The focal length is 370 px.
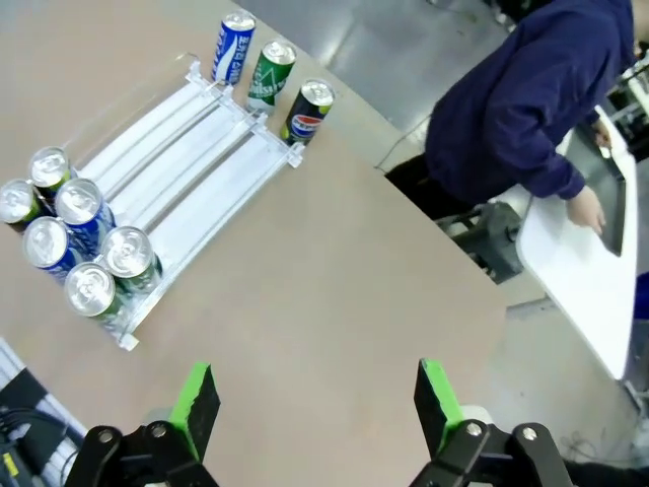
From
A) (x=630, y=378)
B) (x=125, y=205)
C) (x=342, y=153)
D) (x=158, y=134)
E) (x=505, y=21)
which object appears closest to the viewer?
(x=125, y=205)

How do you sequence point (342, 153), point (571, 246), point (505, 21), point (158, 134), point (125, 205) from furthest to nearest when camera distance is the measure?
point (505, 21), point (571, 246), point (342, 153), point (158, 134), point (125, 205)

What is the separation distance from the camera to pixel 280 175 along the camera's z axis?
0.55m

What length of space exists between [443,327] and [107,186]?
1.843 ft

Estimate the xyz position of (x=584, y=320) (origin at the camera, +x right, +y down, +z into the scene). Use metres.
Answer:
(0.647, 0.164, 0.754)

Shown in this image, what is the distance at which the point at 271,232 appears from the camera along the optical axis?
52.3cm

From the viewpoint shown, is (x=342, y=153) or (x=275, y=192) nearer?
(x=275, y=192)

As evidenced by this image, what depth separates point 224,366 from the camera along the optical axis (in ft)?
1.48

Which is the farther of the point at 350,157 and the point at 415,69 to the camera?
the point at 415,69

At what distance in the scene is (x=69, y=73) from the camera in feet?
1.53

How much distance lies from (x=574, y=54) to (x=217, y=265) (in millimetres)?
667

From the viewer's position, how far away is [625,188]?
1041 millimetres

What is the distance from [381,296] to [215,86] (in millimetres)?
433

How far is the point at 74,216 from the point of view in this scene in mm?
303

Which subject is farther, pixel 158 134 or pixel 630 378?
pixel 630 378

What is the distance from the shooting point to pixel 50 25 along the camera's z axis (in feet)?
1.54

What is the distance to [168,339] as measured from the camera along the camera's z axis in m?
0.44

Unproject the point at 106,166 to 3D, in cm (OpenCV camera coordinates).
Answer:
(-31.4, -12.5, 45.5)

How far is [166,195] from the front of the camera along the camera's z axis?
479 mm

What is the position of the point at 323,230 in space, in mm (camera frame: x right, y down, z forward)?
(-3, -35, 553)

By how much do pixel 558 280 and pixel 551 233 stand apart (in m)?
0.12

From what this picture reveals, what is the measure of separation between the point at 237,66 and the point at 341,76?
151.6cm

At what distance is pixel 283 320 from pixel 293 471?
212 millimetres
